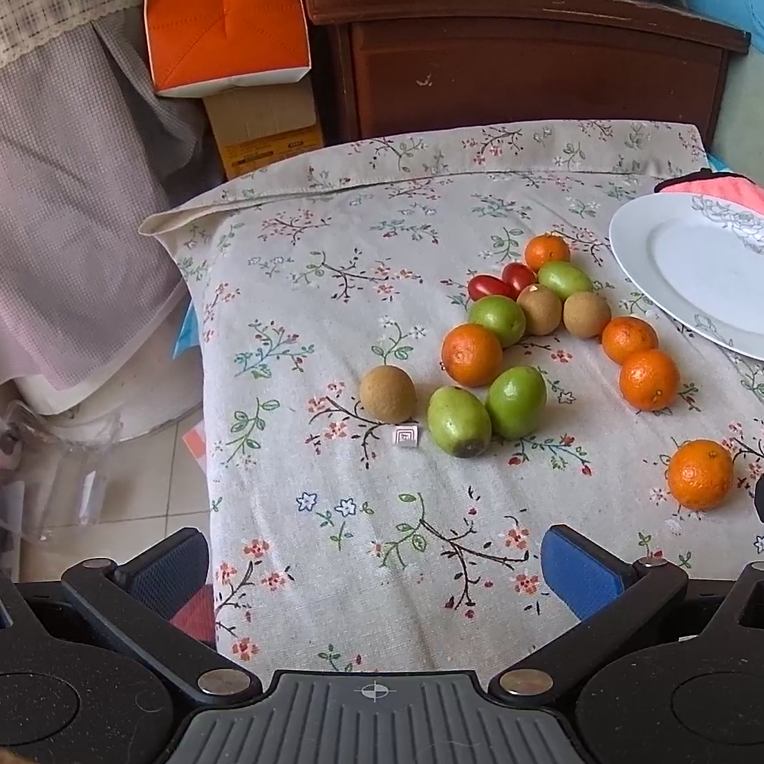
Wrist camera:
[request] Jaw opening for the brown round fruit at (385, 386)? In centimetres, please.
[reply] 2.7cm
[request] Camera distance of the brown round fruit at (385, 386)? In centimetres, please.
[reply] 24.4cm
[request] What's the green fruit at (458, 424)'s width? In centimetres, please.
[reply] 2.9cm
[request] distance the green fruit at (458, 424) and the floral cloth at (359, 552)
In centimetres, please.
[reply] 7.1cm
